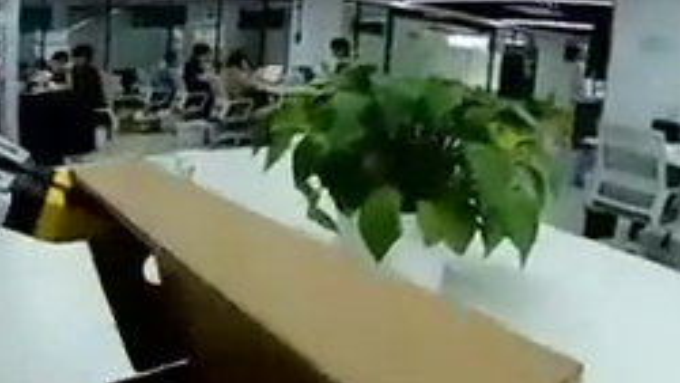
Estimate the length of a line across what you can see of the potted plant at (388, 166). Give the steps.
Real span: about 35.6 cm
Opposite edges: (260, 127), (540, 214)
Span in the image = sqrt((540 - 260)^2 + (214 - 127)^2) = 293 px
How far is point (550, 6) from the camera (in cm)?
536.9
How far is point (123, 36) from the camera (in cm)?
572.4
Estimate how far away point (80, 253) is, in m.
0.824
